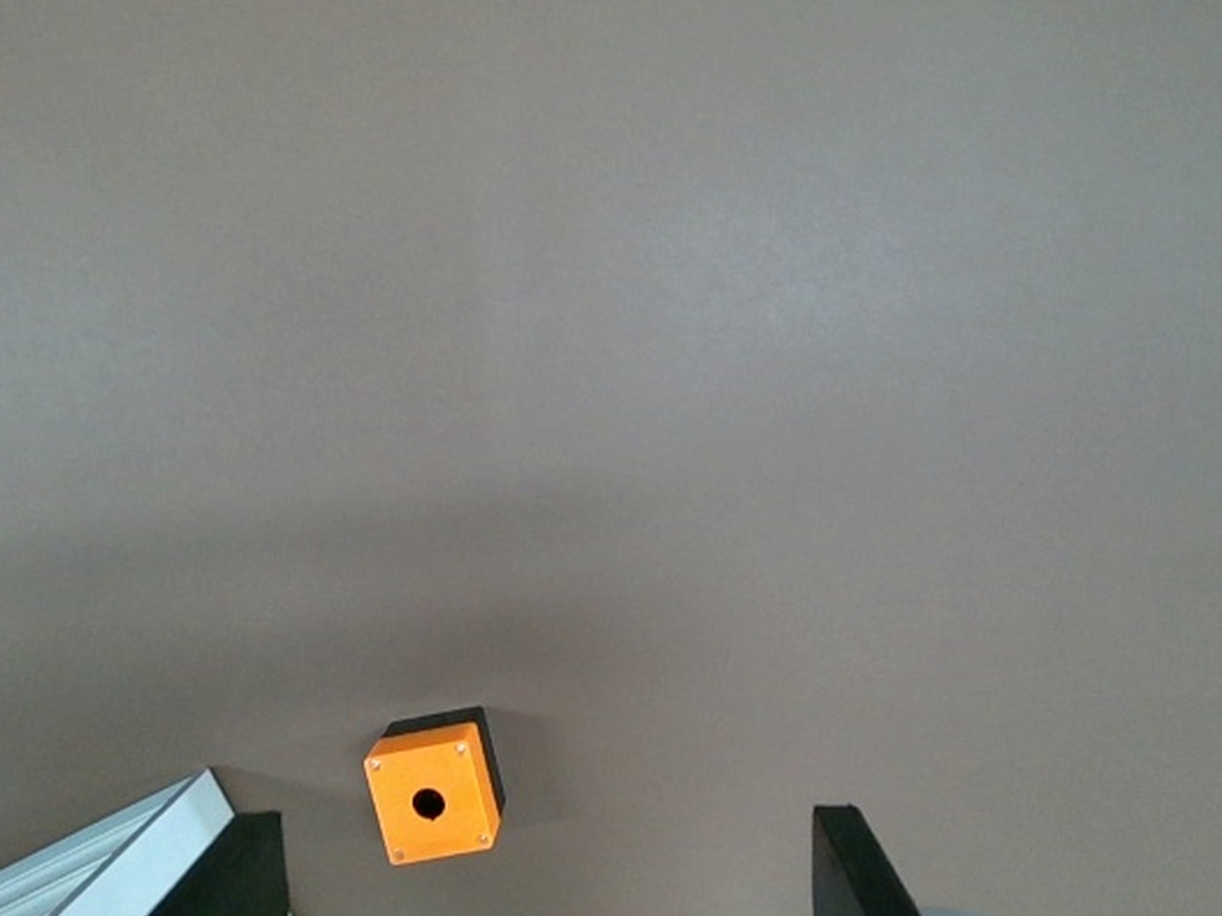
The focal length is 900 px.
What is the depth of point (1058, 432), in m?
0.601
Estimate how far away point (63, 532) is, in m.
0.644
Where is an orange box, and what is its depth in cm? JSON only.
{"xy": [430, 771], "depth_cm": 59.7}
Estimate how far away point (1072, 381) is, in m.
0.596
